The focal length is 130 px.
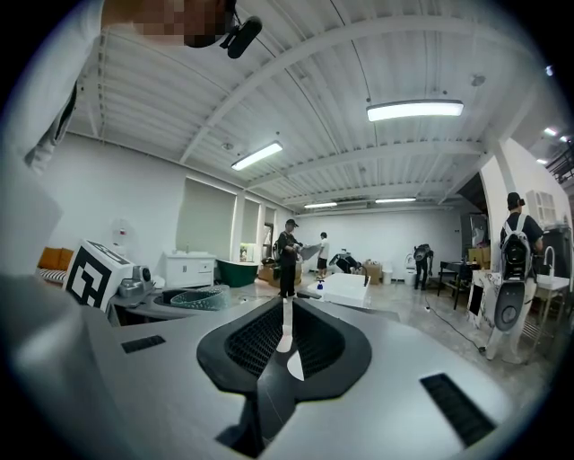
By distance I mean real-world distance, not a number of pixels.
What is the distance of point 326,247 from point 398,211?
2648 millimetres

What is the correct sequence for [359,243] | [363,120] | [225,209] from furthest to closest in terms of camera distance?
[359,243] → [225,209] → [363,120]

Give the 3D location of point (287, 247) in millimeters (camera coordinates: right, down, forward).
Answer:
(-26, 286, 2332)

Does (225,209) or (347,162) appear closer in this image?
(347,162)

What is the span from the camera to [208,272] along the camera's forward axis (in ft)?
8.621

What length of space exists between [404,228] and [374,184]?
1.735 m

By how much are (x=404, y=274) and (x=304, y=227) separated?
381.9 cm

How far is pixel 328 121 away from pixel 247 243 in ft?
12.453

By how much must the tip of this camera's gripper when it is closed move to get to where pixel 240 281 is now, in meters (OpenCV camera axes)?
(-1.205, 1.221, 3.086)

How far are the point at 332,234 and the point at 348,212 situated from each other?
96.4 centimetres

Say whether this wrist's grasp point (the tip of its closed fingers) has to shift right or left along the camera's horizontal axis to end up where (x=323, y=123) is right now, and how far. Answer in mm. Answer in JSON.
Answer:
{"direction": "right", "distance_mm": 508}

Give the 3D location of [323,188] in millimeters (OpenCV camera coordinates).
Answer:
(1041, -1297, 3931)

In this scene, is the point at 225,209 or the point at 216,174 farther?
the point at 225,209

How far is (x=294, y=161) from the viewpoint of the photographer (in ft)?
8.893

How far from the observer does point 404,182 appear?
2.863 m

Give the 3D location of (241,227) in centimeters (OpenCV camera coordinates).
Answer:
(-141.7, -9.9, 393.5)

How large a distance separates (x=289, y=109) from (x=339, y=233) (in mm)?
3962

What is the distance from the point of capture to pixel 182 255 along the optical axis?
7.139ft

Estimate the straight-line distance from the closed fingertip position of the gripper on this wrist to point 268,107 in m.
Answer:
2.180

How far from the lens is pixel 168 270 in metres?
1.921

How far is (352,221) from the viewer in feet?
14.340

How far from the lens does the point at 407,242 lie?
3.418 m

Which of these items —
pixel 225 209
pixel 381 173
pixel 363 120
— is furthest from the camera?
pixel 225 209

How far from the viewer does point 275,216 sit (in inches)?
190.44

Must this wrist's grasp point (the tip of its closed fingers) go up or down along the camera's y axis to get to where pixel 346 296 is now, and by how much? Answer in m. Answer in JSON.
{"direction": "down", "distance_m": 0.717}

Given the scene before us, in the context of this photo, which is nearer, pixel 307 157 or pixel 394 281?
pixel 307 157

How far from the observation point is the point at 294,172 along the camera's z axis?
2862 mm
